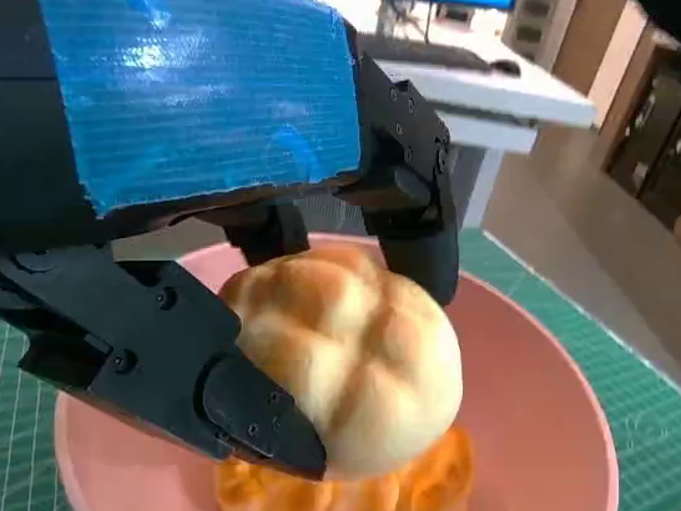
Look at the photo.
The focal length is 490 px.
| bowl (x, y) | [538, 420] |
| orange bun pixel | [339, 500] |
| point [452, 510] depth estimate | 189 mm |
